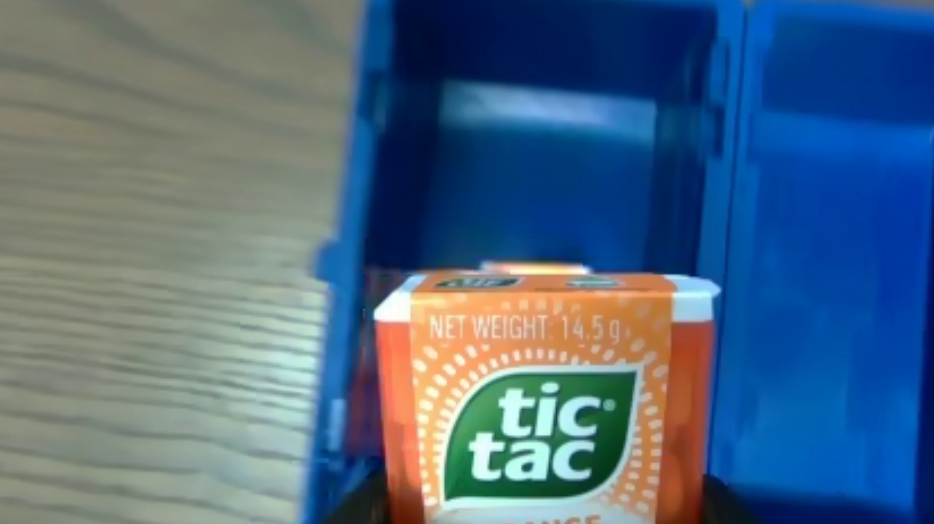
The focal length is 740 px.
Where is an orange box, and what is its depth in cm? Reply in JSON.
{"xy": [542, 368], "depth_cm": 7.9}
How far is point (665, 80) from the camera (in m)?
0.241
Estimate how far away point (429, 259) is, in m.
0.259
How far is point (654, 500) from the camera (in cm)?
8.1
